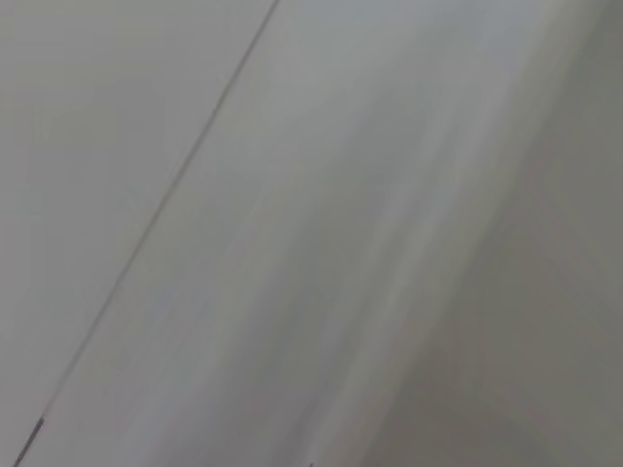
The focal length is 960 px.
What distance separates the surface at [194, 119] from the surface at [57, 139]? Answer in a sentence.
They're about 5.2 inches apart.
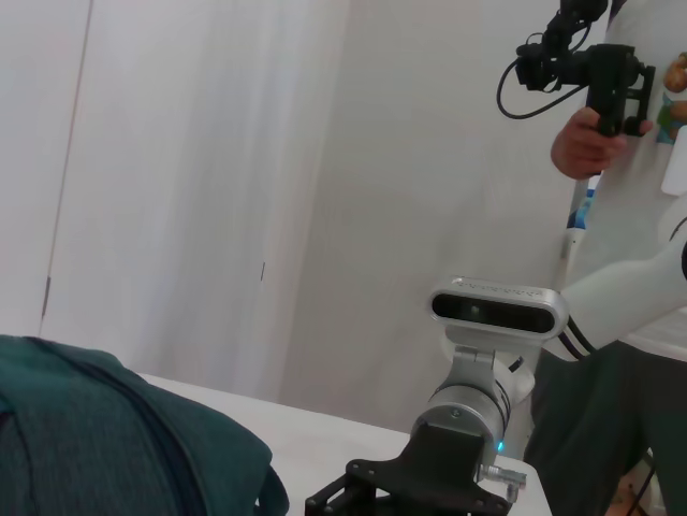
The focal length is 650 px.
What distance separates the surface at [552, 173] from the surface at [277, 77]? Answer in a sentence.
They're about 34.3 inches apart.
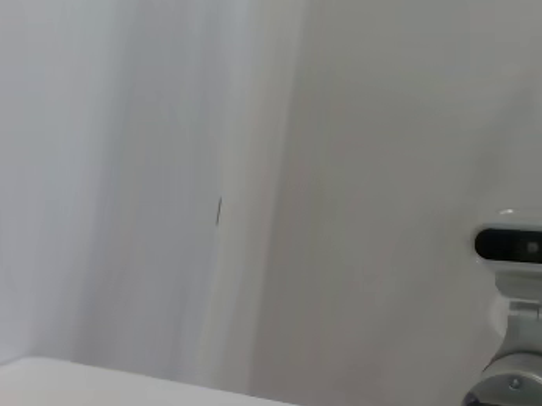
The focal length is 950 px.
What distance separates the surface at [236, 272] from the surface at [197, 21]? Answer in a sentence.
They're about 20.2 inches apart.
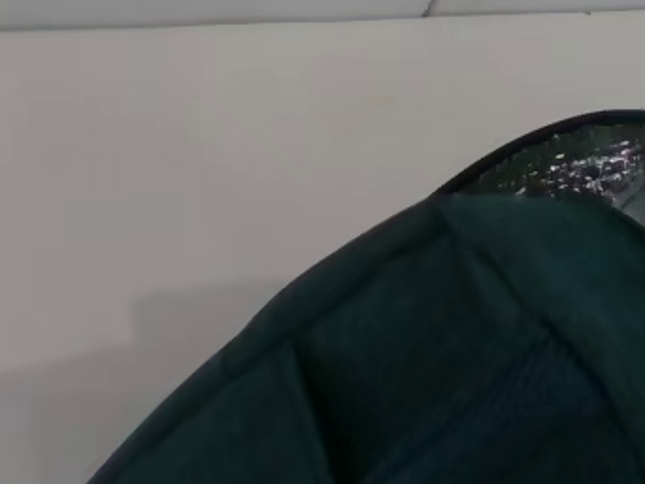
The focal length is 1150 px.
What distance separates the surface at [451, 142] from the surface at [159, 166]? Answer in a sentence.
They're about 5.2 inches apart.
